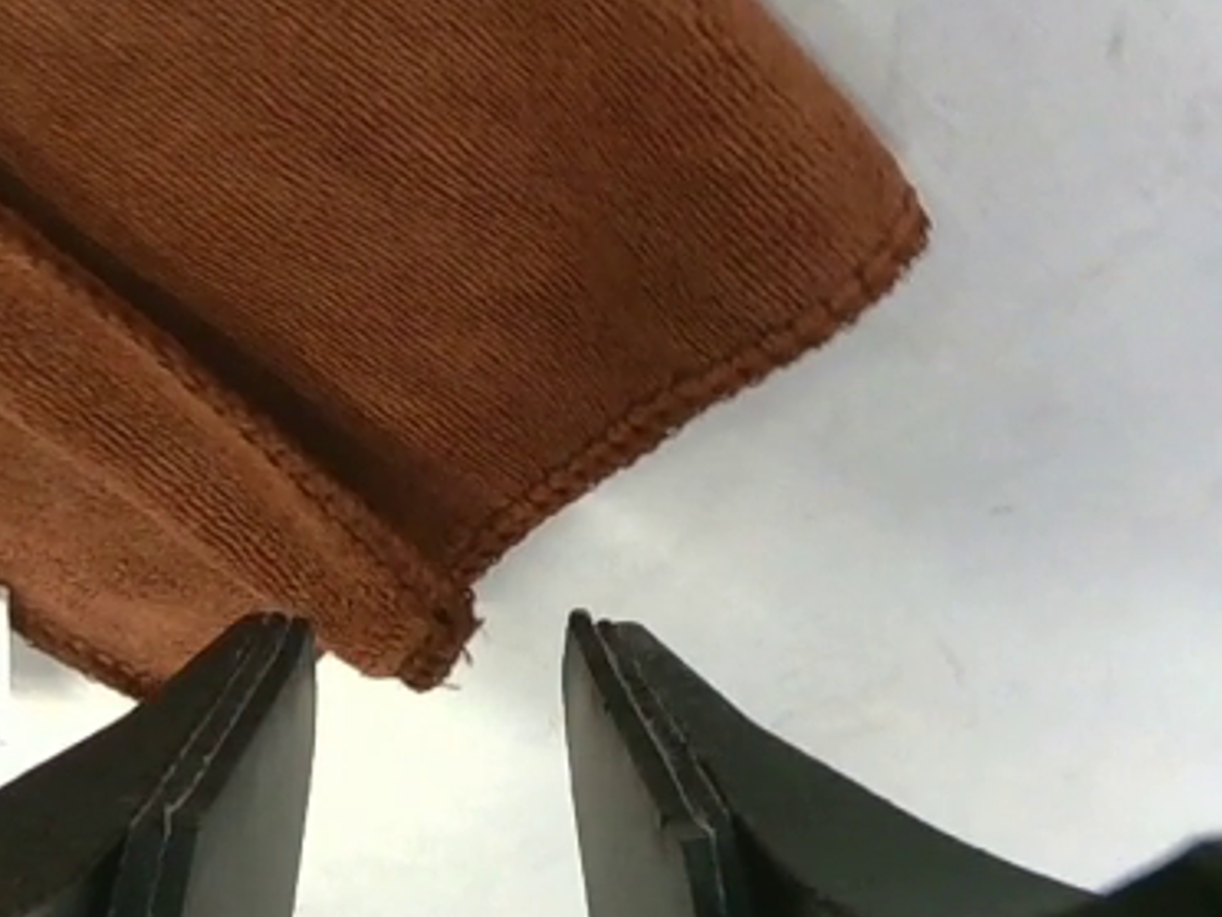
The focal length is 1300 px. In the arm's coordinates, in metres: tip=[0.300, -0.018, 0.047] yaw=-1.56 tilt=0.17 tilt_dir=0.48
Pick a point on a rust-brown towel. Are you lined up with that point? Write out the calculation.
Rust-brown towel: at (165, 136)
Where the gripper would land: (442, 390)
Error right in the picture ≈ -0.035 m
Error up in the picture ≈ 0.038 m
Picture right, in the arm's axes = (cos(yaw), sin(yaw)) = (cos(-1.56), sin(-1.56)) = (0.011, -1.000)
Picture up, in the arm's axes = (-sin(yaw), cos(yaw)) = (1.000, 0.011)
Move = error right × picture right + error up × picture up = -0.035 × (0.011, -1.000) + 0.038 × (1.000, 0.011) = (0.038, 0.035) m
Target = tip + move = (0.300, -0.018) + (0.038, 0.035) = (0.338, 0.017) m
Distance to move = √(0.038² + 0.035²) = 0.052 m
Lined up (within 0.02 m)? 0.052 ≥ 0.02, so no
